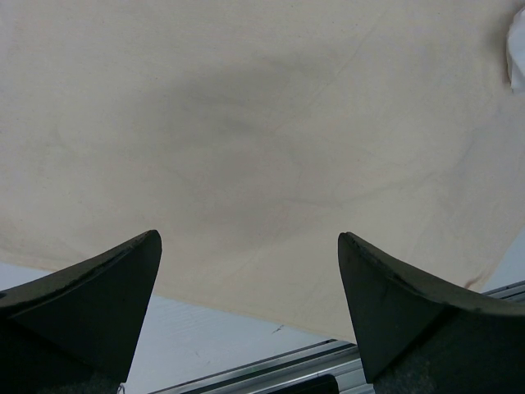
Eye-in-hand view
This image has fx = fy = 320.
jaw tip to the tan cloth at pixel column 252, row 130 distance: 14.9 centimeters.
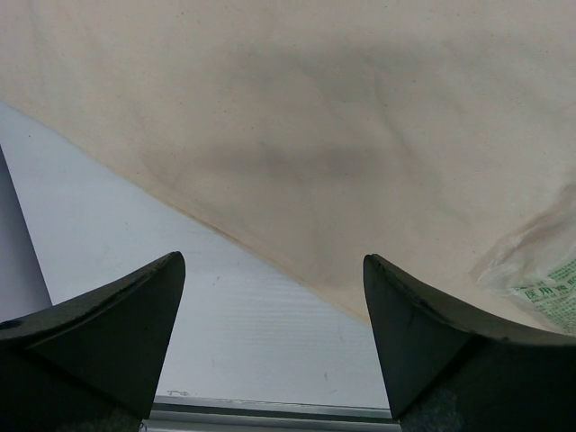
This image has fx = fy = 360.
jaw tip to the tan cloth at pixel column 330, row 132 distance: 10.3 centimeters.
